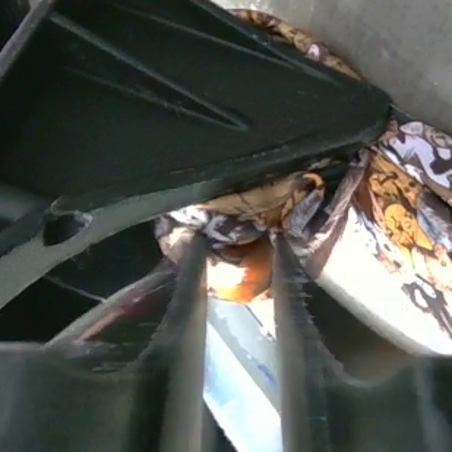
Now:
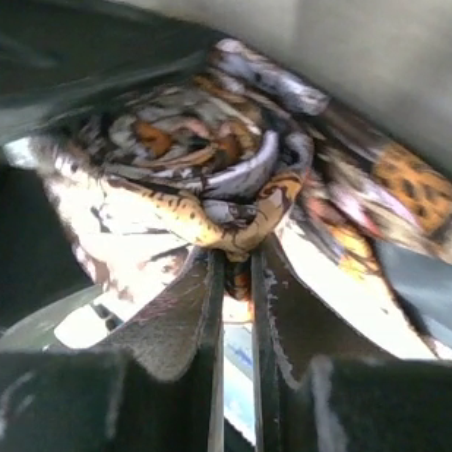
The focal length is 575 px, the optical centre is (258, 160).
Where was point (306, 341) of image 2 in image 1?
on the gripper
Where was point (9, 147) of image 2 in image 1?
hidden
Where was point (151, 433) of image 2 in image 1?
on the gripper
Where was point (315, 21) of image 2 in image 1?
out of view
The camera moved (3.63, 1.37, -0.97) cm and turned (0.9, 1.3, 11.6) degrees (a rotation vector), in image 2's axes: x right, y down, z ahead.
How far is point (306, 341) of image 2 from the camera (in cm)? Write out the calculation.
Same point in image 1: it moves with the camera, so can't triangulate
Depth: about 7.8 cm
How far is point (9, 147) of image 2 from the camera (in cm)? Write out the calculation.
Same point in image 1: hidden, so can't triangulate
Depth: about 20.3 cm
